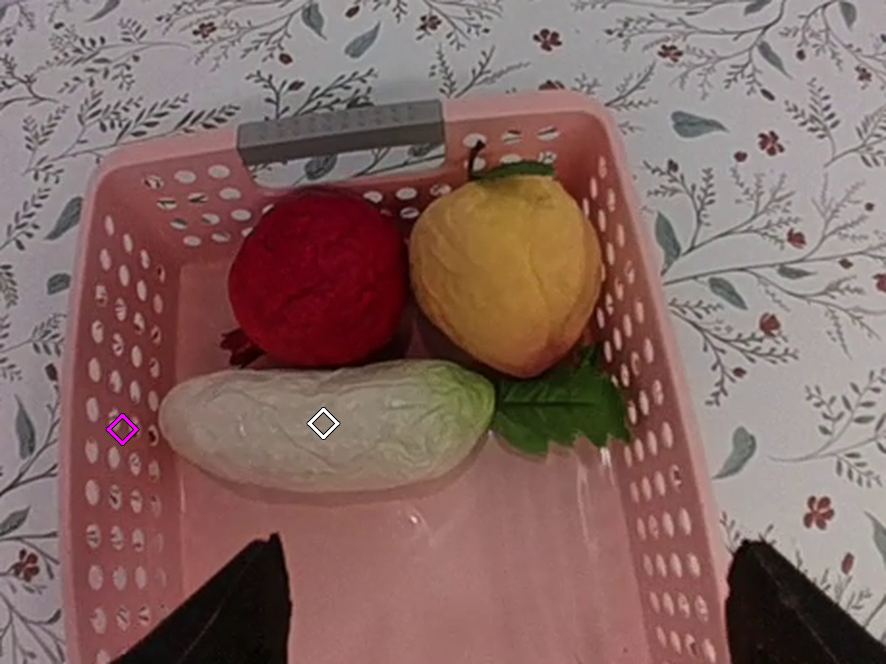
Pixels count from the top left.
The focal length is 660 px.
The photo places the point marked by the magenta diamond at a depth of 0.212m.
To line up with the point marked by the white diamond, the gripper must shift left.
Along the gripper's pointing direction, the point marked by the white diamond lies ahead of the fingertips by 0.108m.
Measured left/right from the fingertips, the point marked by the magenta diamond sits 0.144m left.
